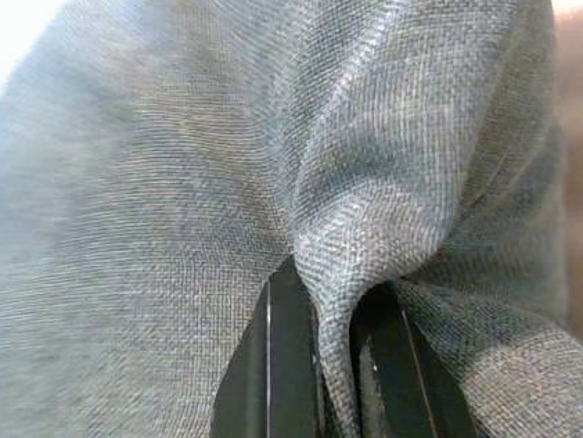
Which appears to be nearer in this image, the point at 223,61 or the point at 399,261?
the point at 399,261

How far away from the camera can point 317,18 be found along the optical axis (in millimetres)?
98

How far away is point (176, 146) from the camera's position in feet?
0.402

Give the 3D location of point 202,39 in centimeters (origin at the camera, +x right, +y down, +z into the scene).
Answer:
(-2.0, -4.0, 12.4)

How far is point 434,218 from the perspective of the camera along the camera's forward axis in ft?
0.278

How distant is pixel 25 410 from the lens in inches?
4.56

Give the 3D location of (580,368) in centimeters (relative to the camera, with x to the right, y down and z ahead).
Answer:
(4.7, 2.4, 9.3)

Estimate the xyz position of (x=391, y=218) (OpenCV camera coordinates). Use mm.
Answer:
(14, 0, 82)

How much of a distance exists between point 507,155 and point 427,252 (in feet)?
0.097

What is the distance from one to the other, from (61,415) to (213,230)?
1.87 inches

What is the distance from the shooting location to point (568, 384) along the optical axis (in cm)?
9.0

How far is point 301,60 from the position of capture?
0.100 metres

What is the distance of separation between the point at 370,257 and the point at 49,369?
0.252ft

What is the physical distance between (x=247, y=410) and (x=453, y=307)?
0.044m

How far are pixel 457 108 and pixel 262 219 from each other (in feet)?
0.144

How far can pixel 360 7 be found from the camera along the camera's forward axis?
93 mm

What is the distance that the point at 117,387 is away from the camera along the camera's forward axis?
10.8 cm

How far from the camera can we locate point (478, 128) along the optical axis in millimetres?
87

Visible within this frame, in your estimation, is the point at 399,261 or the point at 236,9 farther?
the point at 236,9

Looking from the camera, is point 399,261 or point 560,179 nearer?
point 399,261
